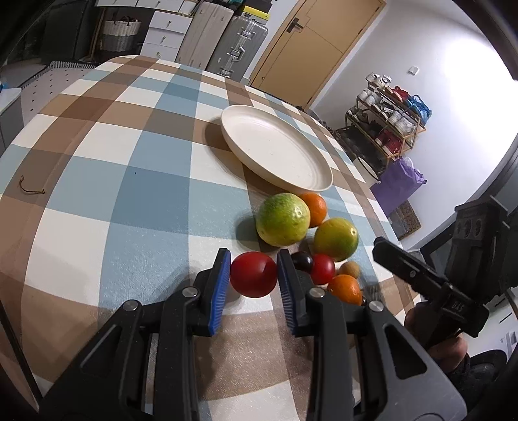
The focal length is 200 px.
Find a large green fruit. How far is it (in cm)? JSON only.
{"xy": [283, 217], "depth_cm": 15.8}
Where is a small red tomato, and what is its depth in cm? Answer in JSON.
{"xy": [252, 271], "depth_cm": 11.7}
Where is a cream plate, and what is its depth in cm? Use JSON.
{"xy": [268, 145], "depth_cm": 31.0}
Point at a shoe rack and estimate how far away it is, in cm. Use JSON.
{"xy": [407, 139], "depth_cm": 118.7}
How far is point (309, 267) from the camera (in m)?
0.164
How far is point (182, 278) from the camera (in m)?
0.129
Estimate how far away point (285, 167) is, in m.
0.290
